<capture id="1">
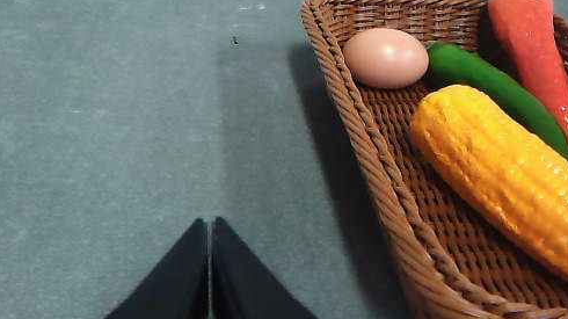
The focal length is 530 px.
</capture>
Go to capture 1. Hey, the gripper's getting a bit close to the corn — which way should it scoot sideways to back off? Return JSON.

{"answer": "left"}

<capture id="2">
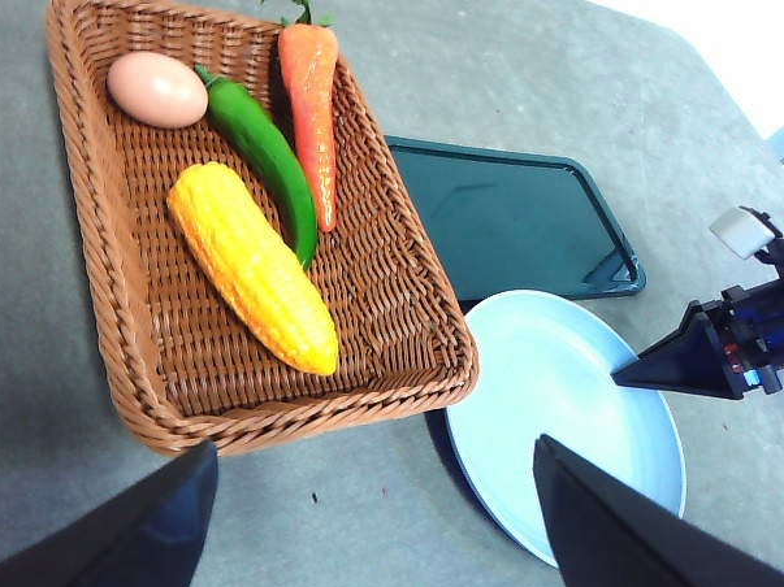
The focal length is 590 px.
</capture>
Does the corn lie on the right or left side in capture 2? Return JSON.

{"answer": "left"}

